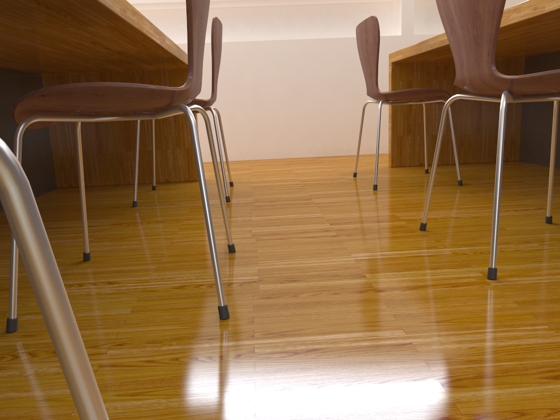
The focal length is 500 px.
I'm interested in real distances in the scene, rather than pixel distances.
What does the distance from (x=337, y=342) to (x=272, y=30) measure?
317cm

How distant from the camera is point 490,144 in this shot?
2.79m

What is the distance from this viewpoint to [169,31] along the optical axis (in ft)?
11.6

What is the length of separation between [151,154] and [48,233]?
105 centimetres

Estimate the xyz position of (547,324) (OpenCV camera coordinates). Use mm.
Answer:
(421, 180, 795)

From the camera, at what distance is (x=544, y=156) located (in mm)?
2578

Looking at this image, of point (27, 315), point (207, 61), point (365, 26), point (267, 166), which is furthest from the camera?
point (207, 61)

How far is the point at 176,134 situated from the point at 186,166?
6.5 inches

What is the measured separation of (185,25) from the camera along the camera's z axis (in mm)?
3531

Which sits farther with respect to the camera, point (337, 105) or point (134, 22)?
point (337, 105)

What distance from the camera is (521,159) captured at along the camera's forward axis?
2.80m

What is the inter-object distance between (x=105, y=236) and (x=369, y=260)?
0.80m

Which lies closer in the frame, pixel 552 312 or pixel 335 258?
pixel 552 312

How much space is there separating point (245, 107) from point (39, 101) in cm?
268

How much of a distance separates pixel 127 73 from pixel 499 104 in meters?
1.96

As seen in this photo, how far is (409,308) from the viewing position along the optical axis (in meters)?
0.88

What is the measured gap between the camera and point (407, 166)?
2790 mm

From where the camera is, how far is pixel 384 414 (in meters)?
0.58

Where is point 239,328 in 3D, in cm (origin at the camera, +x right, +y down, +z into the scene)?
(-7, 19, 83)

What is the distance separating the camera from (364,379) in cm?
66

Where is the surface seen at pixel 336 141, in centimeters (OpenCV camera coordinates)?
(39, -48, 354)

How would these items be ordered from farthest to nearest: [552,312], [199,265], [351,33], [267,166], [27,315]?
[351,33]
[267,166]
[199,265]
[27,315]
[552,312]

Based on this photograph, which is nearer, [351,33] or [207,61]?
[207,61]
